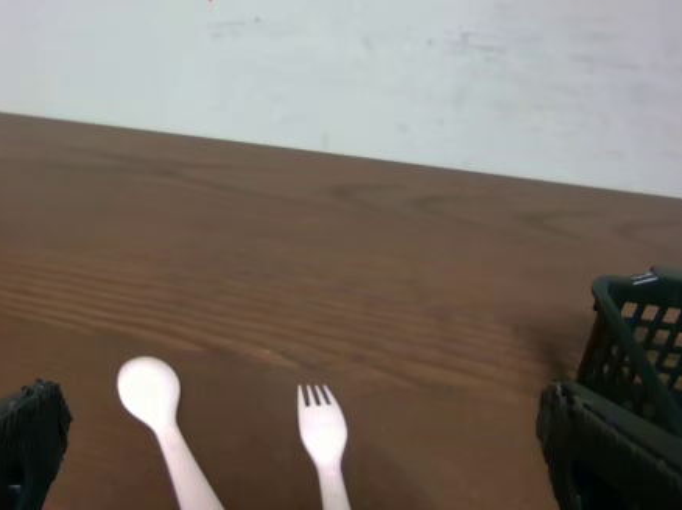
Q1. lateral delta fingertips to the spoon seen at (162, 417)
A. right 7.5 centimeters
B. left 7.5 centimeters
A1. B.

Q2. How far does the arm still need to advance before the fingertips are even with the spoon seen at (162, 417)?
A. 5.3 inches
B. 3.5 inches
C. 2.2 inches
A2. A.

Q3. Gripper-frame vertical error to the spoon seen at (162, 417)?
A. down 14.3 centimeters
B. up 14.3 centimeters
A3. A.

